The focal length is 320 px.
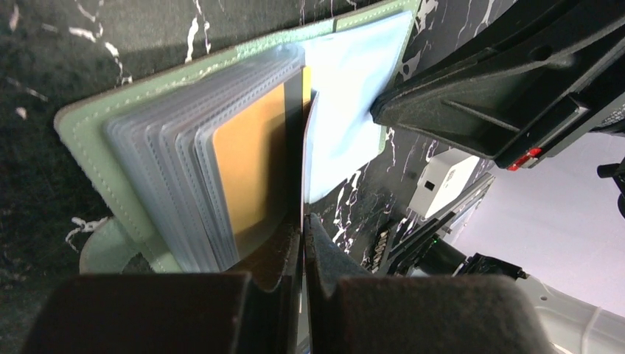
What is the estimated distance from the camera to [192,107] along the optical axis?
3.56 inches

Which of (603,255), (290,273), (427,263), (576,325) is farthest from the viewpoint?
(603,255)

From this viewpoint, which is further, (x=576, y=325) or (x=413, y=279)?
(x=576, y=325)

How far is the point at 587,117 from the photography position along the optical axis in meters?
0.163

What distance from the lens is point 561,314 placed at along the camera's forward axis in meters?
0.381

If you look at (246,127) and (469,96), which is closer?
(246,127)

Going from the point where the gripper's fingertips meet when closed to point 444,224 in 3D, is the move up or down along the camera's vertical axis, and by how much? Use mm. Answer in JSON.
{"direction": "down", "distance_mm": 60}

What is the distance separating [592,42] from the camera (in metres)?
0.146

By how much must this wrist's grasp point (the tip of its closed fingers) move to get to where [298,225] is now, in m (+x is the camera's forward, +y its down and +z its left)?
(-0.024, 0.000, 0.001)

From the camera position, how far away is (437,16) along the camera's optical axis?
0.633 feet

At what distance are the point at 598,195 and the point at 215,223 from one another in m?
0.721

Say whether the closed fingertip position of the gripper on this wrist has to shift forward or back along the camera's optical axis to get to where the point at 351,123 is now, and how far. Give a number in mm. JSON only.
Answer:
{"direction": "forward", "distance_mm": 25}

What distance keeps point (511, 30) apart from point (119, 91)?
18.1 centimetres

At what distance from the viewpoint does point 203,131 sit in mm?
86

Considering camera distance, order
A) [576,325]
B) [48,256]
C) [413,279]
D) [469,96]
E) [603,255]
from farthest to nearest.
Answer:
[603,255] > [576,325] > [469,96] > [48,256] > [413,279]

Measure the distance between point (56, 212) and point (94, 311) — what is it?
0.086m

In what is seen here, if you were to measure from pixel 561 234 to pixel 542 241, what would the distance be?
0.041m

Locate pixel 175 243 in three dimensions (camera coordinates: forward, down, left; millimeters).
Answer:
(114, 23, 47)

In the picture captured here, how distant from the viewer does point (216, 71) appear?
107 mm

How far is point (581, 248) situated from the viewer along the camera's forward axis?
615mm

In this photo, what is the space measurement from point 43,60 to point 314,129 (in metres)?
0.099

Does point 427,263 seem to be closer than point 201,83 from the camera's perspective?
No

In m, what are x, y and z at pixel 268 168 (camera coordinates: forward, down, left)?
(0.119, -0.004, 0.014)

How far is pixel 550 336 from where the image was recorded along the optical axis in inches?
15.04

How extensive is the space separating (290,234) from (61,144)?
0.073m

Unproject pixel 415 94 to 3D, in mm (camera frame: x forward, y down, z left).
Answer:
(168, -46, -57)

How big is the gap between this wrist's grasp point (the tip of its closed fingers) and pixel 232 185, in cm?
5.3
